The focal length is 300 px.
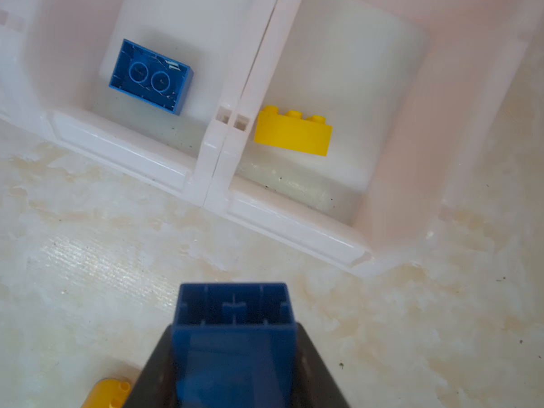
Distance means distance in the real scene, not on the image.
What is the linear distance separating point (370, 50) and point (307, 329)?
8.08 inches

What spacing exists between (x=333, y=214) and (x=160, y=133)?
5.66 inches

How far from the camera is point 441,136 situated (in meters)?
0.179

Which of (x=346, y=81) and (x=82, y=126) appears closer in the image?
(x=82, y=126)

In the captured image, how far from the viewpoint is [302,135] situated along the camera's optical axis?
0.195 meters

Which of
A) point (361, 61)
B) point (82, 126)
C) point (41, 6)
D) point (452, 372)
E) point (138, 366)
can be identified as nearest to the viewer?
point (41, 6)

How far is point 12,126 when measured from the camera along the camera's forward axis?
0.671ft

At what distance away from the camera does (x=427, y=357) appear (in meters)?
0.272

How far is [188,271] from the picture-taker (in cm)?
24.0

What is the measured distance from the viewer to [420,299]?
26.3 cm

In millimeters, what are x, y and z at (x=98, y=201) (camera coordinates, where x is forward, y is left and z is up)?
(222, 136, 2)

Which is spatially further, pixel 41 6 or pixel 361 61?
pixel 361 61

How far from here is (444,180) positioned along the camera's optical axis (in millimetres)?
167

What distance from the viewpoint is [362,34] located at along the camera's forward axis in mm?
220

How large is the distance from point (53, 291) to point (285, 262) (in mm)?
187

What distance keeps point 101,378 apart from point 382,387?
22.7 cm

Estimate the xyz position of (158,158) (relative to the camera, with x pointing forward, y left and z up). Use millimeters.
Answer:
(179, 71, 27)

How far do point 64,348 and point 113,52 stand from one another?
0.225 metres

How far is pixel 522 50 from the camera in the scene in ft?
0.516

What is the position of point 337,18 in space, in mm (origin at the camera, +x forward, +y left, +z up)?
(216, -46, 127)

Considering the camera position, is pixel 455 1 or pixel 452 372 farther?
pixel 452 372

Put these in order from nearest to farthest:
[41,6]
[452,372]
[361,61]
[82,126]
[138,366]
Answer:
[41,6] → [82,126] → [361,61] → [138,366] → [452,372]

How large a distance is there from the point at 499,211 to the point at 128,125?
11.32 inches
